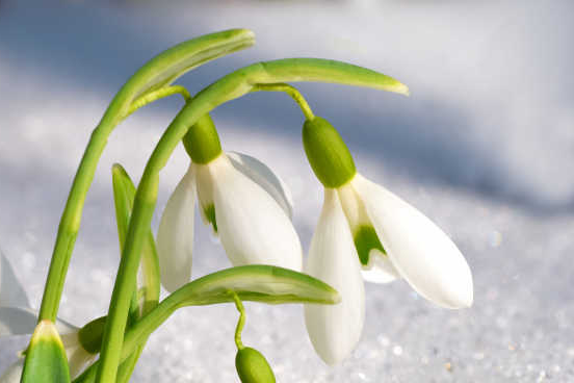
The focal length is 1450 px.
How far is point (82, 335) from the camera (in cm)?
21.4
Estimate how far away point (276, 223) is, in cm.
19.2
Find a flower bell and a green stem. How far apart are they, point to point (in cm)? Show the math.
Flower bell: pixel (369, 246), depth ≈ 19.4 cm
Green stem: pixel (145, 214), depth ≈ 19.2 cm
Gap in the image plane ≈ 3.0 cm
Depth gap = 19.4 - 19.2 = 0.2 cm
Total distance = √(gap in the image plane² + depth gap²) = √(3.0² + 0.2²) = 3.0 cm
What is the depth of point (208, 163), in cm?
19.6
